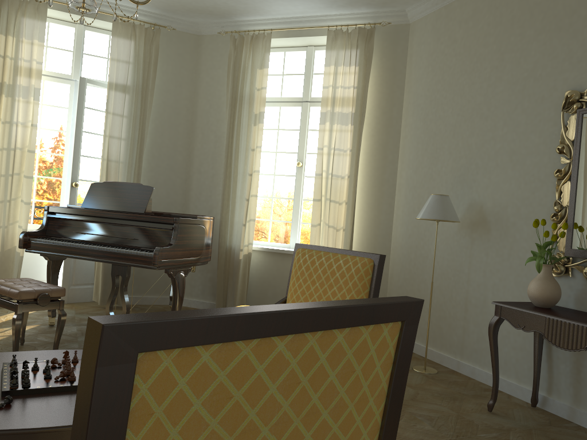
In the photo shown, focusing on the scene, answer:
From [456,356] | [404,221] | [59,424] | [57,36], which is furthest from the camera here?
[57,36]

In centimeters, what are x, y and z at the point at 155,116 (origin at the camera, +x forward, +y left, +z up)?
(637, 173, 130)

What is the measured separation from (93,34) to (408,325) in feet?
21.3

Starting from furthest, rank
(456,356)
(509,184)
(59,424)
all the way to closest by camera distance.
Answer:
(456,356), (509,184), (59,424)

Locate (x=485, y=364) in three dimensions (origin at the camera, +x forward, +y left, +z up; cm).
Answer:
(427, -161, -121)

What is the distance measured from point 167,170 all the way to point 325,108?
2.18m

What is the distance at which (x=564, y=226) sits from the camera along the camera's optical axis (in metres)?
3.36

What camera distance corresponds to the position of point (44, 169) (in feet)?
20.2

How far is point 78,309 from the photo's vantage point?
18.9 feet

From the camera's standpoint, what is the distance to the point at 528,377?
3.87m

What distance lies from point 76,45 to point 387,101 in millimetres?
3840

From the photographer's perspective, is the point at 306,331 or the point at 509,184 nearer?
the point at 306,331

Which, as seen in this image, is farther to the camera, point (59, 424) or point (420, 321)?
point (420, 321)

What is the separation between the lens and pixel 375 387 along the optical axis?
3.26 ft

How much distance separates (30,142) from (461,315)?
488 cm

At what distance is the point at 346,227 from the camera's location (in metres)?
5.62

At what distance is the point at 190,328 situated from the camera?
667 millimetres

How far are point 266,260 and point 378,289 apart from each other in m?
3.66

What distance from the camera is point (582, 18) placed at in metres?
3.69

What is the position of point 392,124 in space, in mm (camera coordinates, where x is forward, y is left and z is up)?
(5645, -1098, 1060)

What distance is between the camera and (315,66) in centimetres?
632

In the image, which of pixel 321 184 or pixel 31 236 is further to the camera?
pixel 321 184

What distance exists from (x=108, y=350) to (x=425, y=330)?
4.73m
